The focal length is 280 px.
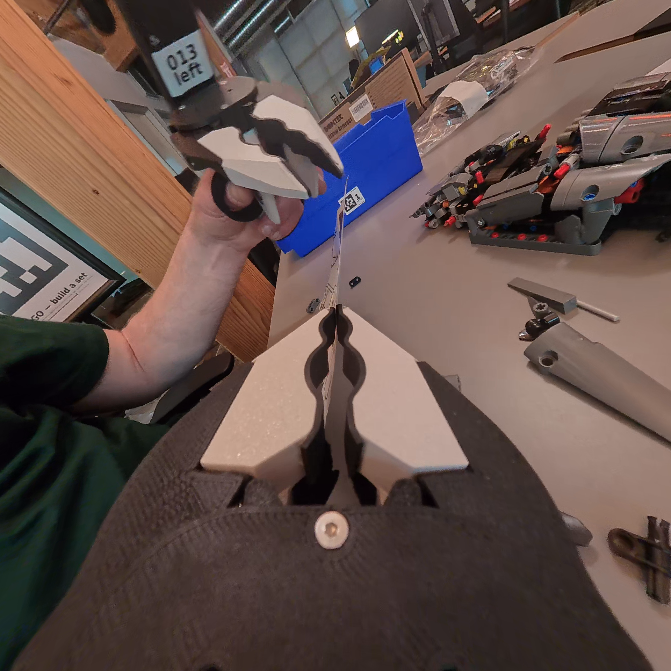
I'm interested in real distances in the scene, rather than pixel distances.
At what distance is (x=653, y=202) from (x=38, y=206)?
2730 mm

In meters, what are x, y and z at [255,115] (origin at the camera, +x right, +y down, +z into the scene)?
(-0.057, -0.157, 0.202)

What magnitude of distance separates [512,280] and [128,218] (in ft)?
2.314

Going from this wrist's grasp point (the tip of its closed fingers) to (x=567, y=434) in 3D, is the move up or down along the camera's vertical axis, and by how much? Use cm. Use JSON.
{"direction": "down", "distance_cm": 6.1}

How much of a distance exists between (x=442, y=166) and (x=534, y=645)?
1.738 ft

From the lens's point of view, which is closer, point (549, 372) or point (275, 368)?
point (275, 368)

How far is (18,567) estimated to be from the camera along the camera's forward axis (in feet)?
0.577

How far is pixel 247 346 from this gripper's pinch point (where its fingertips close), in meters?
0.688

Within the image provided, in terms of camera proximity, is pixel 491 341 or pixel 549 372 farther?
pixel 491 341

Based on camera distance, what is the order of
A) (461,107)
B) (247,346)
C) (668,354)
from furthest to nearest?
(247,346)
(461,107)
(668,354)

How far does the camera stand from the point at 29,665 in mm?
39

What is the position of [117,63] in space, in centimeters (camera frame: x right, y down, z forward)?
(-294.0, -368.1, 380.4)

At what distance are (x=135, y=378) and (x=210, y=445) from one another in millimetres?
371

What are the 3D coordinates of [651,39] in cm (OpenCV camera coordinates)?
(36.8, -34.4, 32.7)

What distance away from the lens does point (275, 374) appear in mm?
89

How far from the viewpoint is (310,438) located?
70mm

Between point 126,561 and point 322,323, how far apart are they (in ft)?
0.286

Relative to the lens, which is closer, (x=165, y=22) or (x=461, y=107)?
(x=165, y=22)

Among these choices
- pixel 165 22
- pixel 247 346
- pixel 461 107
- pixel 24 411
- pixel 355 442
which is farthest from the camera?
pixel 247 346

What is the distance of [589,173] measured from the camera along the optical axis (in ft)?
0.540

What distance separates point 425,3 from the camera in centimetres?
122.9

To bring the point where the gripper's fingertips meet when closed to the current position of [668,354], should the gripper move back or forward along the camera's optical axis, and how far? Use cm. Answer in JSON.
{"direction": "back", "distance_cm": 2.5}

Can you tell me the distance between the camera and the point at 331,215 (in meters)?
0.497

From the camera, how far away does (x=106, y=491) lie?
22.8 cm

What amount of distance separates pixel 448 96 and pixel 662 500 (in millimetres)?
632

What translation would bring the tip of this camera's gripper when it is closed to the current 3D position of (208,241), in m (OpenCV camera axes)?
(-0.136, -0.085, 0.147)

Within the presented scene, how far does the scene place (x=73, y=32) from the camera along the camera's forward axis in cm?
327.0
